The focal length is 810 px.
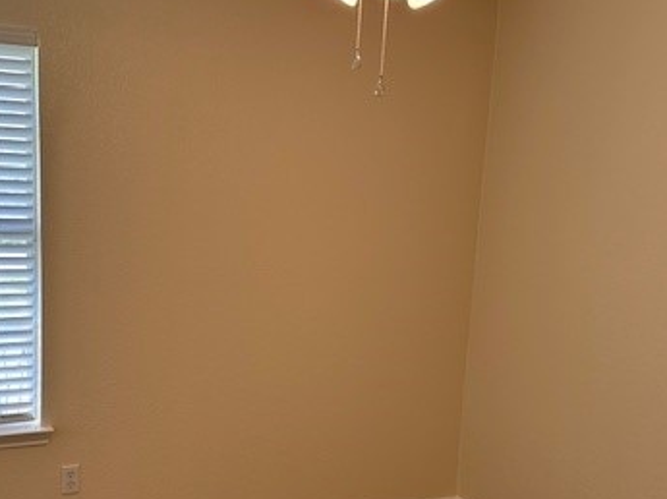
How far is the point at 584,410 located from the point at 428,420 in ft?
2.59

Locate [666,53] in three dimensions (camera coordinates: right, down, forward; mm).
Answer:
(1142, -672, 3056)

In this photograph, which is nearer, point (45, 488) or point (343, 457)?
point (45, 488)

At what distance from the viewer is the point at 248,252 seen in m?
3.33

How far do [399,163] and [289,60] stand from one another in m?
0.66

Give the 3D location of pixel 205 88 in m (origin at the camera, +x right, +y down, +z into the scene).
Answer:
(-0.50, -0.62, 3.19)

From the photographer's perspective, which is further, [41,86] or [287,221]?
[287,221]

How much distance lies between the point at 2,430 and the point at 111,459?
0.45 m

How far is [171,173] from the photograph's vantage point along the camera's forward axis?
3.14 m

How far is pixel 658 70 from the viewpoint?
3081 millimetres

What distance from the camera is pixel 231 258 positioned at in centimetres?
329

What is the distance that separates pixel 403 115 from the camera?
3.61 meters

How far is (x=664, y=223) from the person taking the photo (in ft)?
9.95

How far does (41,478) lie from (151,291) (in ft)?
2.80

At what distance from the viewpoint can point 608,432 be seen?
3.20m

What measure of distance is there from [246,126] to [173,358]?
98 cm

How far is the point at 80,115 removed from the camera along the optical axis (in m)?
2.96

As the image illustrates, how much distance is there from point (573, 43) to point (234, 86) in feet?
4.41

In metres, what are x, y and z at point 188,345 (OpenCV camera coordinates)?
(-0.59, 0.39, 3.24)

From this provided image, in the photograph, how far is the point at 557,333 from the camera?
3.43 meters
